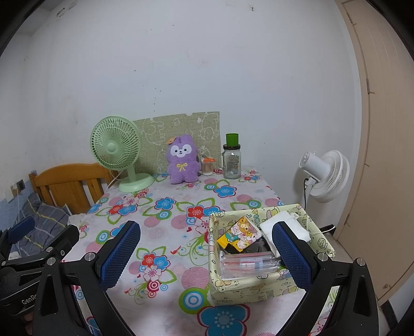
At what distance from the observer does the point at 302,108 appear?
2.263ft

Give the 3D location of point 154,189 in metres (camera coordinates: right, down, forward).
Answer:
(-0.211, 0.050, 0.636)

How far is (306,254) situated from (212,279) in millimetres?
146

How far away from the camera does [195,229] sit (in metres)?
0.405

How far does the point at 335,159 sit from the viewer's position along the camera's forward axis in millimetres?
592

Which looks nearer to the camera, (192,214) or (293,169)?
(192,214)

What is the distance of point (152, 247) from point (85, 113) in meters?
0.793

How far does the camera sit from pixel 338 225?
99.2 centimetres

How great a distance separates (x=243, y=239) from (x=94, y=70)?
990mm

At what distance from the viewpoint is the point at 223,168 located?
686 mm

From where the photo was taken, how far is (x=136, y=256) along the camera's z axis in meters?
0.315

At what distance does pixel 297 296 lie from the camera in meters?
0.191

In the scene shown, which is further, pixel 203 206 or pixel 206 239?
pixel 203 206

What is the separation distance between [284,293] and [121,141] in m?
0.629

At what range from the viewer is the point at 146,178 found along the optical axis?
0.690 m

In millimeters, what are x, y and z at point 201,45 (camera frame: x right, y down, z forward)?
(-19, -618, 560)

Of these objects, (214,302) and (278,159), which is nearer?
(214,302)

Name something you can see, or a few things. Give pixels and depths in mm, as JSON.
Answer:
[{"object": "yellow cartoon-print box", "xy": [259, 287], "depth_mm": 171}, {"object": "colourful cartoon packet", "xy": [240, 234], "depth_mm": 275}, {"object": "white floor fan", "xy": [323, 175], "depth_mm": 636}, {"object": "white pouch", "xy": [291, 220], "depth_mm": 255}]
